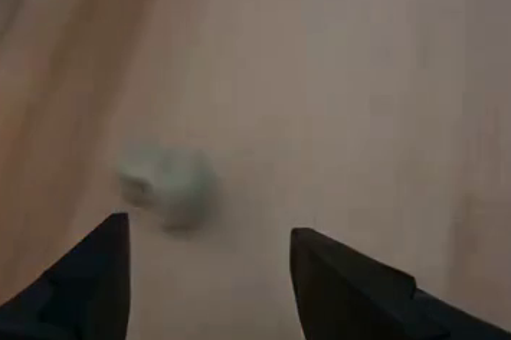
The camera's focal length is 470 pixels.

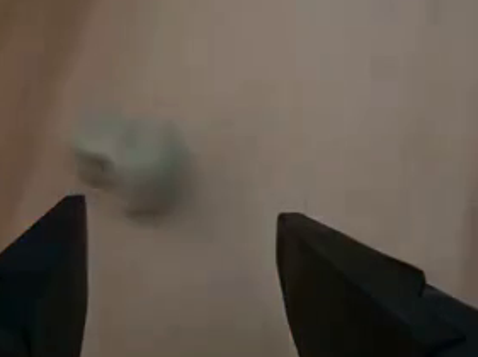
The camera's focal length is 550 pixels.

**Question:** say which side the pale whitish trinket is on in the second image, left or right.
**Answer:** left

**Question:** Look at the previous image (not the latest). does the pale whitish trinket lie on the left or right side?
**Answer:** left

